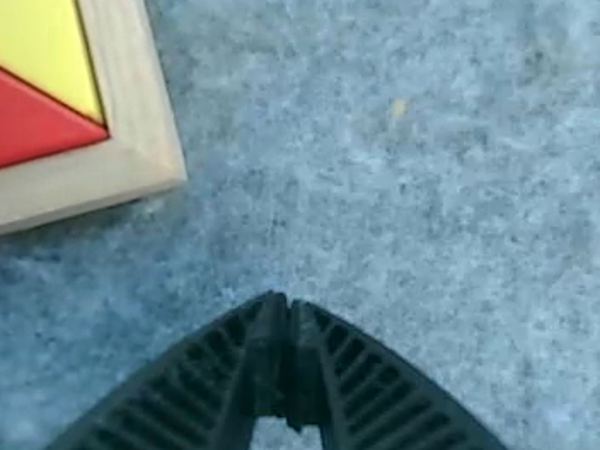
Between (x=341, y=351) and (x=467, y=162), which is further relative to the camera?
(x=467, y=162)

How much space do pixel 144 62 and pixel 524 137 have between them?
7.0 cm

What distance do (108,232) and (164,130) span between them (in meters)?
0.022

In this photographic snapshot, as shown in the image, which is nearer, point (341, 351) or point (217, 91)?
point (341, 351)

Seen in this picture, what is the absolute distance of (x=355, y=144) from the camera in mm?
140

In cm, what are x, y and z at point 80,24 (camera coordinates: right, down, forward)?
(-3.8, -3.5, 13.5)

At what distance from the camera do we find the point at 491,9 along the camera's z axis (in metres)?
0.141

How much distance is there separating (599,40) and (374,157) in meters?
0.048

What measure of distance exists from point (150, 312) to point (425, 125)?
6.0 centimetres

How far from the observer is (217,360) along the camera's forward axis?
0.111m

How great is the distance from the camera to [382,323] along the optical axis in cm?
13.8

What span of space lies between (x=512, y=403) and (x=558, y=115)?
0.053 m

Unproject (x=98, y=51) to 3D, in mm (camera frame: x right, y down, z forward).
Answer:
(-35, -30, 135)

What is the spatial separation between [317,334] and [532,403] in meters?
0.047

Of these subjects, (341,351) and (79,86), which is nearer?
(341,351)

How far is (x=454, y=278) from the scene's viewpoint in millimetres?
138

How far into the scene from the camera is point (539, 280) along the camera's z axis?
0.451 ft

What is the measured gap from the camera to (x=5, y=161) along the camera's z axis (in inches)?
5.22

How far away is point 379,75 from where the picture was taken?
0.461 ft

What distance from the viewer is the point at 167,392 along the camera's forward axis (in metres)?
0.103

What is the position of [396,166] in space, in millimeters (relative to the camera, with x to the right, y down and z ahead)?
(18, -11, 139)
